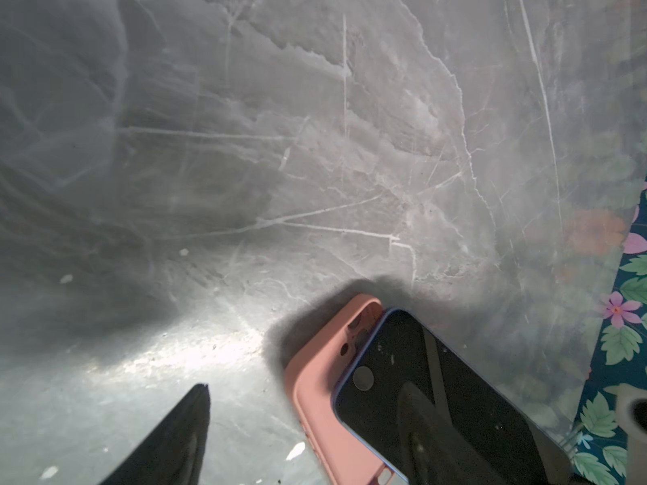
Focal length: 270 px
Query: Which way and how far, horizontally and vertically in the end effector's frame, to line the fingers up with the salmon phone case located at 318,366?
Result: Go 0.8 centimeters to the right and 3.5 centimeters down.
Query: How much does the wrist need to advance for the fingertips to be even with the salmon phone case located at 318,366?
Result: About 4.4 centimeters along the axis.
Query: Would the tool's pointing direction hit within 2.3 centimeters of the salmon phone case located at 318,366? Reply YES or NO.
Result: NO.
